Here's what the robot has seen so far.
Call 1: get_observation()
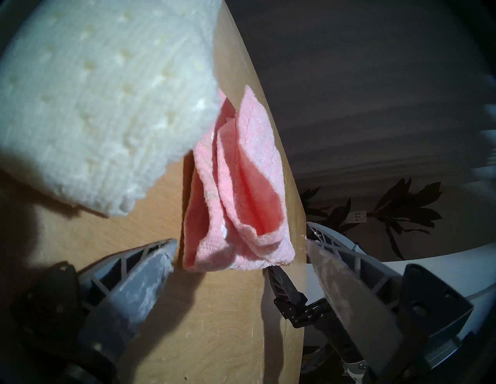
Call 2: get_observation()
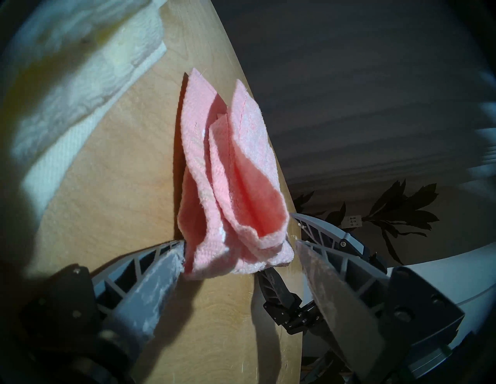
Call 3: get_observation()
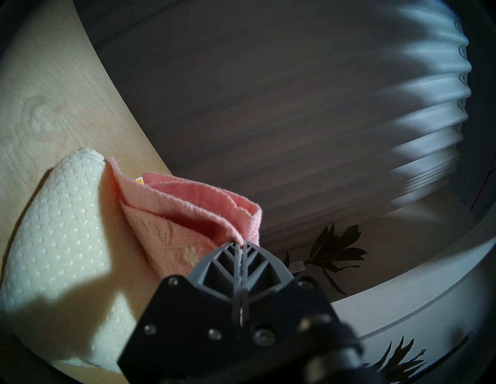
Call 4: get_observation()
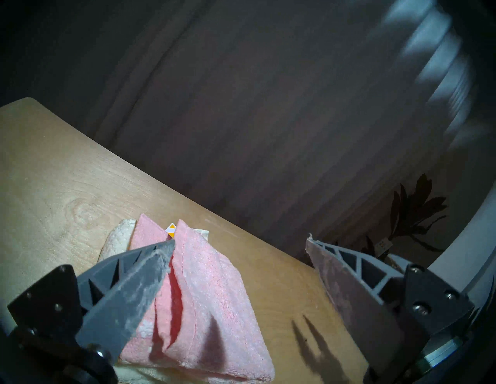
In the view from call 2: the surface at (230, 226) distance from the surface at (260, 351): 8.2 inches.
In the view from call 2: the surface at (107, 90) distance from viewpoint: 2.4 inches.
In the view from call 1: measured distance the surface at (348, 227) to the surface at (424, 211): 18.3 inches.
